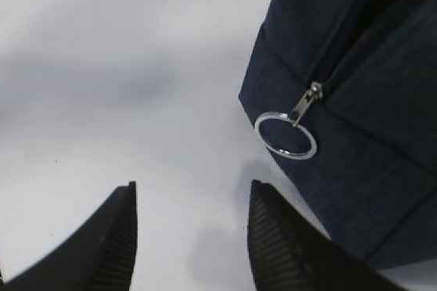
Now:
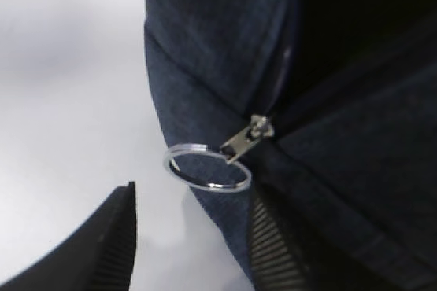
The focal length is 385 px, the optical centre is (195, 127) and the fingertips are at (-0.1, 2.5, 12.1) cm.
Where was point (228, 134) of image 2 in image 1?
[296, 101]
